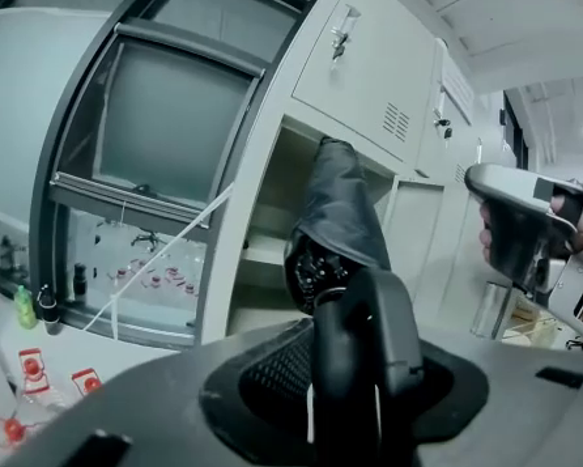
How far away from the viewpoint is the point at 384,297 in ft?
0.223

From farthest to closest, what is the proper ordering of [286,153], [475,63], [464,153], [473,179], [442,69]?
[475,63]
[286,153]
[464,153]
[442,69]
[473,179]

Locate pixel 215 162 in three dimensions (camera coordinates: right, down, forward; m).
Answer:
(-0.397, -0.351, 0.974)

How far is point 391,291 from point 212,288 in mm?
261

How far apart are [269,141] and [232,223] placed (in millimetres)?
123

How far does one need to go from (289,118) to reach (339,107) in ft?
0.295

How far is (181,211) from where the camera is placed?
87.9 cm

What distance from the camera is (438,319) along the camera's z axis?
0.254 m

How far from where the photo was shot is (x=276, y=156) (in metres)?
0.663

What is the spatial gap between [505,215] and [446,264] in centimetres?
17.7

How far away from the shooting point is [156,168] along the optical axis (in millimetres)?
925

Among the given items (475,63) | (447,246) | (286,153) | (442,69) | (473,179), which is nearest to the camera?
(473,179)

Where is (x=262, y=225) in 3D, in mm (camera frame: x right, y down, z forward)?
(-103, -27, 701)

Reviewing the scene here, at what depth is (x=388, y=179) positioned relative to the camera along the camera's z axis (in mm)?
380

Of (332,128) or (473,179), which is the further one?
(332,128)

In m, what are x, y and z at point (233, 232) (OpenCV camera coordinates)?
(-0.079, -0.001, 0.271)

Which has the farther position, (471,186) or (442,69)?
(442,69)

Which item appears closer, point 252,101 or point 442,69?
point 442,69

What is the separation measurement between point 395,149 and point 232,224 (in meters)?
0.325

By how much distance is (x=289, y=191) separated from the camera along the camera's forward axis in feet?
2.318

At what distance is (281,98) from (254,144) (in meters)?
0.082

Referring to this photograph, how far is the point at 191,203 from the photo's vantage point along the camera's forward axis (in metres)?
1.017

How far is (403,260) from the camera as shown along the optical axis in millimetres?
324
